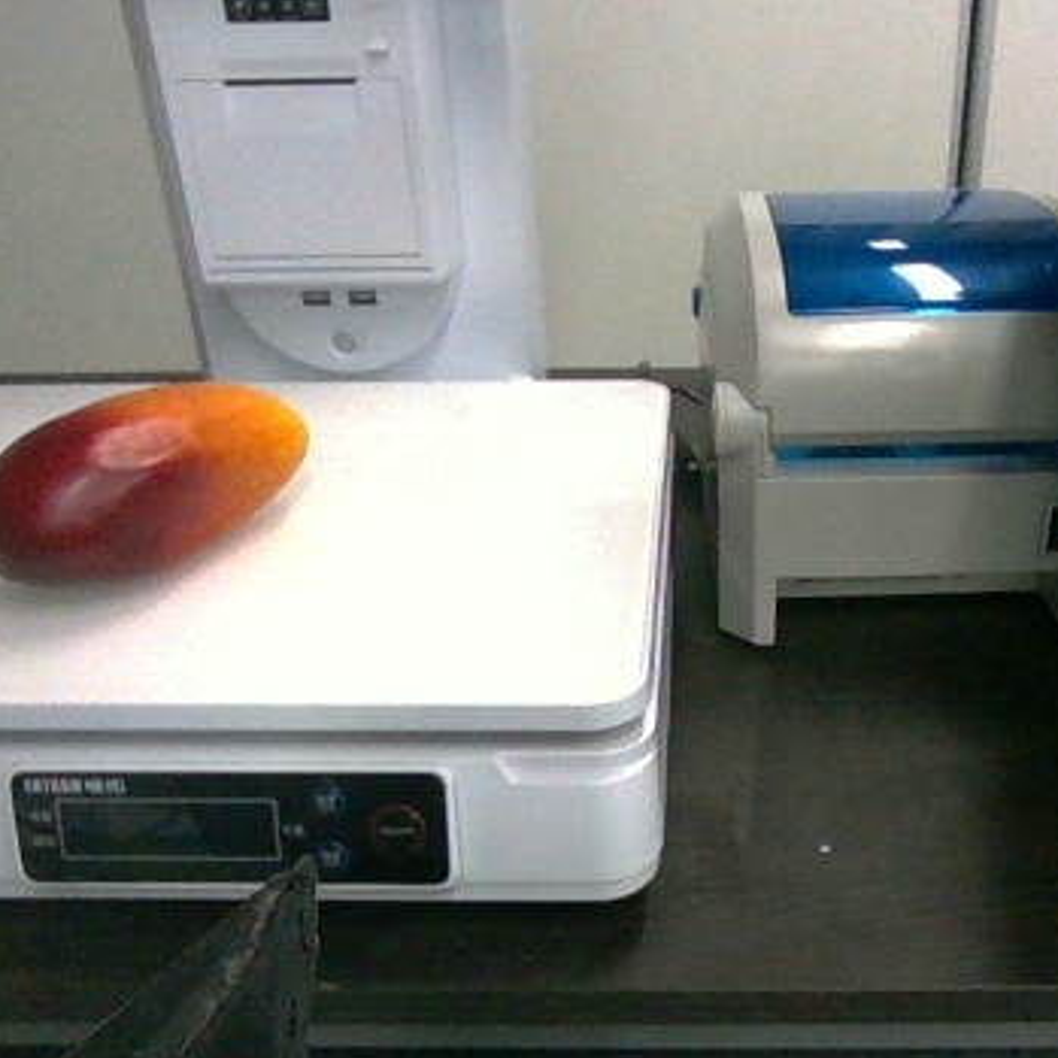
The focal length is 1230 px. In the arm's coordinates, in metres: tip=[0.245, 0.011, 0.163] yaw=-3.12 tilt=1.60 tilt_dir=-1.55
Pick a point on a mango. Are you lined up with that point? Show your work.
Mango: pixel (128, 477)
Going straight down, the gripper lands: below the image
Offset right in the image ≈ -0.191 m
Offset up in the image ≈ 0.285 m
Image right, in the arm's axes = (cos(yaw), sin(yaw)) = (cos(-3.12), sin(-3.12)) = (-1.000, -0.022)
Image up, in the arm's axes = (-sin(yaw), cos(yaw)) = (0.022, -1.000)
Move = offset right * image right + offset up * image up = -0.191 * (-1.000, -0.022) + 0.285 * (0.022, -1.000) = (0.197, -0.281) m
Goal = tip + move = (0.245, 0.011) + (0.197, -0.281) = (0.442, -0.270) m
Distance to move = sqrt(0.197^2 + (-0.281)^2) = 0.343 m
Lined up (within 0.02 m)? 0.343 >= 0.02, so no
